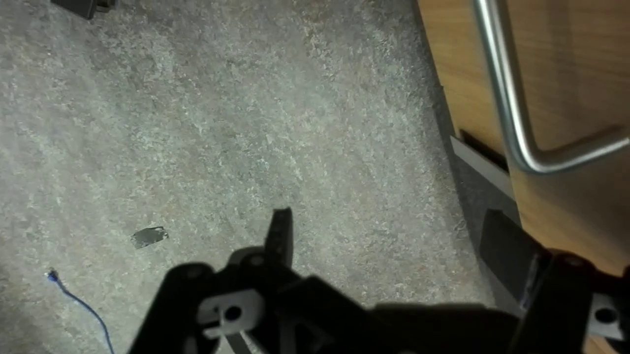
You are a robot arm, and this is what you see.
What's the additional depth of the spot at pixel (x=216, y=50) compared with the spot at pixel (x=471, y=82)? Reply in plain English. -> It's 20.1 cm farther away.
What is the depth value of the spot at pixel (x=259, y=195)? Reply in plain English. -> Close to 95.7 cm.
Is distance camera to the spot at pixel (x=159, y=243) smaller than 230 cm? -> Yes.
